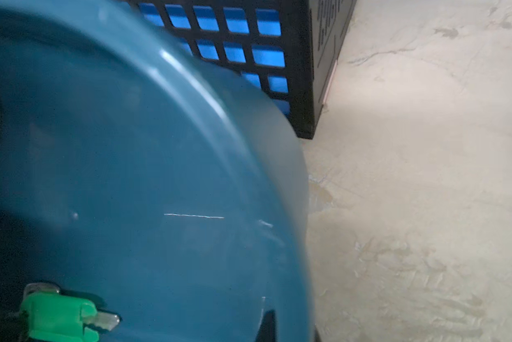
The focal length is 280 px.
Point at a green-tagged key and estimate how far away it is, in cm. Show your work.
Position in the image: (60, 315)
Edges: (20, 306), (113, 328)
Size in the image = √((113 - 20)² + (328 - 306)²) = 96 px
Real size ≈ 4.4 cm
Depth = focal length × real size / size in the image = 280 × 4.4 / 96 = 12.8 cm
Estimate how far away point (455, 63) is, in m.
0.258
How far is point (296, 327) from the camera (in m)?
0.063
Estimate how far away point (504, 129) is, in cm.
21.4
